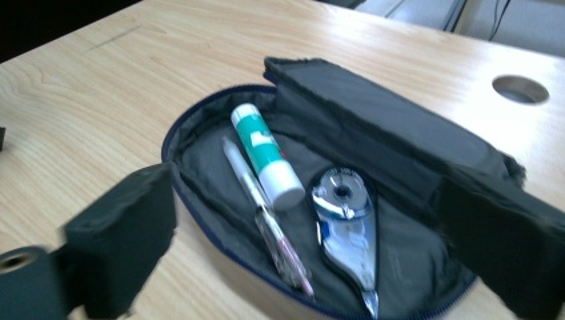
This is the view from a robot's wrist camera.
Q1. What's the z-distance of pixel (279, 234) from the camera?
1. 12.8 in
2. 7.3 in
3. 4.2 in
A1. 2.

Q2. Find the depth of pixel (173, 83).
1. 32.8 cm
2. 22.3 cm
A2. 1.

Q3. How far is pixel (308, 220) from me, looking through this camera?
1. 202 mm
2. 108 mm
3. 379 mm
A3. 1.

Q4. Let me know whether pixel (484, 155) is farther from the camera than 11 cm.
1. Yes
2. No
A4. 1.

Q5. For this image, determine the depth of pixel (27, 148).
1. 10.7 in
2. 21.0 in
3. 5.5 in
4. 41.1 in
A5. 1.

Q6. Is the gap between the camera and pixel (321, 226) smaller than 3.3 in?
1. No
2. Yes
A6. 1.

